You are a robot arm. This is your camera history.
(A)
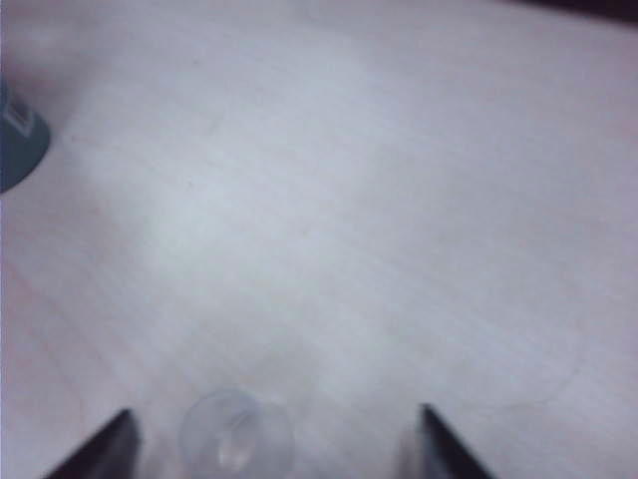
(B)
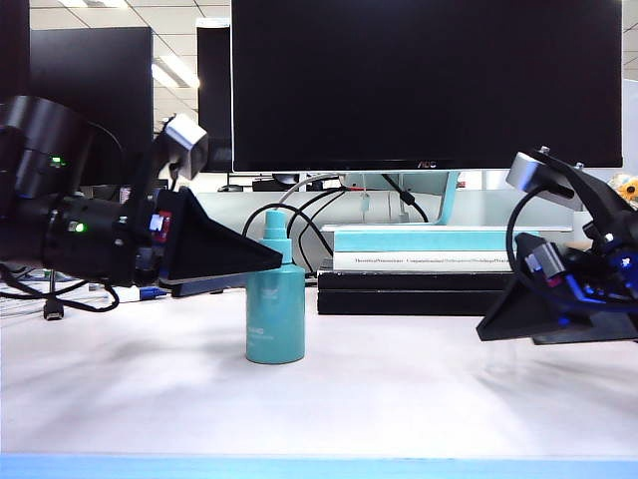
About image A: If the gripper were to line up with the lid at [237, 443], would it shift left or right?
Left.

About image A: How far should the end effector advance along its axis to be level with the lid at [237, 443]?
Approximately 0.5in.

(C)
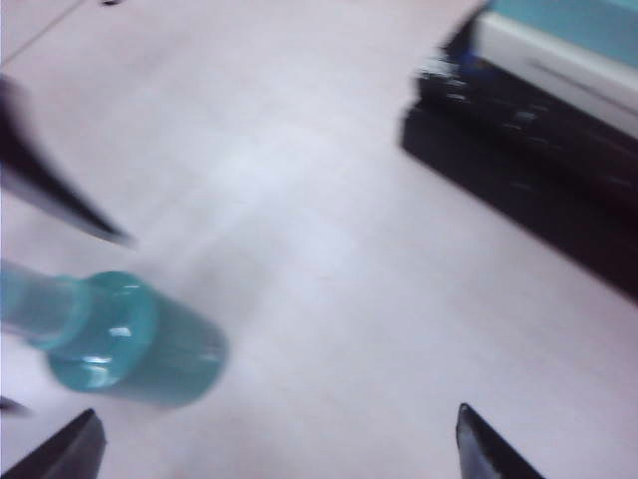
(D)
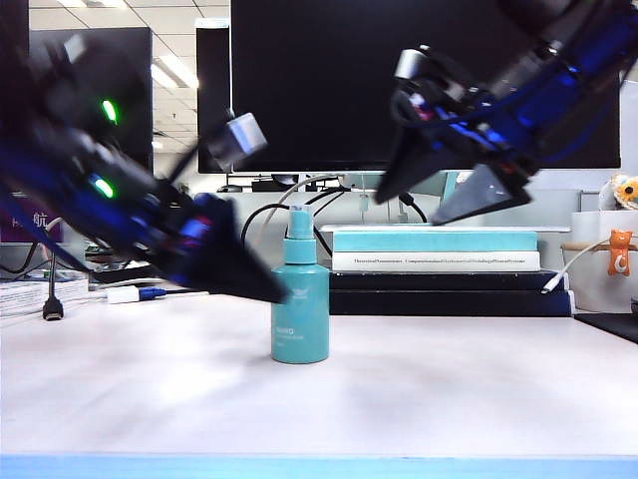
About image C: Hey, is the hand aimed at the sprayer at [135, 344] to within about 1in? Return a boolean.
False

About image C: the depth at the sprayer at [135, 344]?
Approximately 6.8in.

